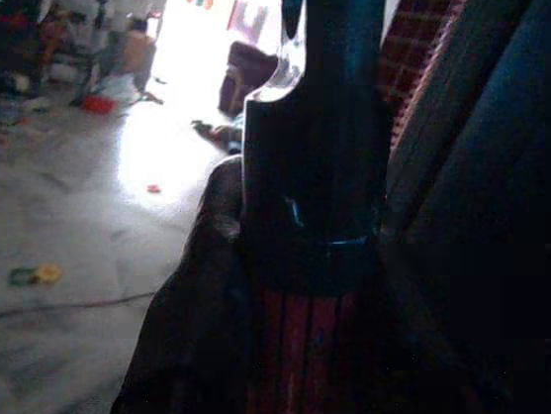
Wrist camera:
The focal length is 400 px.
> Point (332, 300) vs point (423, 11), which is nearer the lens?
Point (332, 300)
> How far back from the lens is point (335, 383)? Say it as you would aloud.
Three inches
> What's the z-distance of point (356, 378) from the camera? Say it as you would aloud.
Three inches
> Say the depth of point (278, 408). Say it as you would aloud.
Three inches
